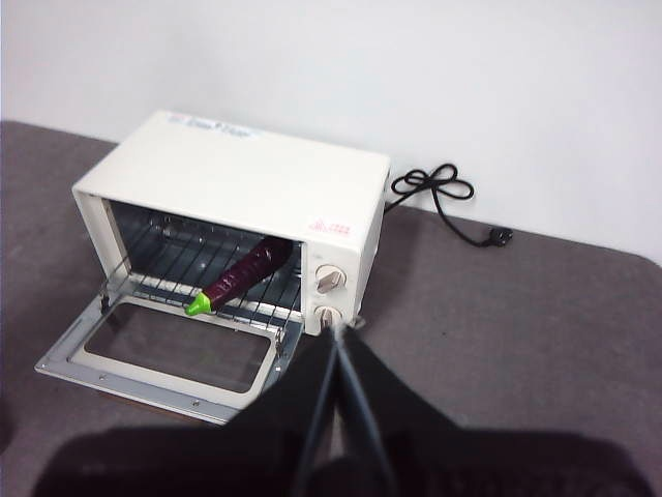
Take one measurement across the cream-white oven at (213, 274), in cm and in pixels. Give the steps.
Actual size ≈ 39.5 cm
Edge pixels: (184, 414), (244, 126)
Apparent size = √((244 − 184)² + (414 − 126)²) = 294 px
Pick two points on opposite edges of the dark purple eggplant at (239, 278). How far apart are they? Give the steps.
Actual size ≈ 3.9 cm
Edge pixels: (229, 267), (249, 290)
Apparent size = √((249 − 229)² + (290 − 267)²) = 30 px
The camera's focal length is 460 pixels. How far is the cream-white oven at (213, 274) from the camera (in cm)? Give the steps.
Depth = focal length × actual size / apparent size = 460 × 39.5 / 294 = 61.8 cm
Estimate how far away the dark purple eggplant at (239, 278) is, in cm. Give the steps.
Depth = focal length × actual size / apparent size = 460 × 3.9 / 30 = 59.8 cm
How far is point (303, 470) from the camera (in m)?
0.077
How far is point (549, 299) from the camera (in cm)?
76.7
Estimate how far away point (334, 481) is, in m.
0.114
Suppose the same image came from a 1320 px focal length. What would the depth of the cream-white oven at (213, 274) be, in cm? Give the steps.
Depth = focal length × actual size / apparent size = 1320 × 39.5 / 294 = 177.3 cm
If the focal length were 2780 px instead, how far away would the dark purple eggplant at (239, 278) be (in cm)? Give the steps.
Depth = focal length × actual size / apparent size = 2780 × 3.9 / 30 = 361.4 cm
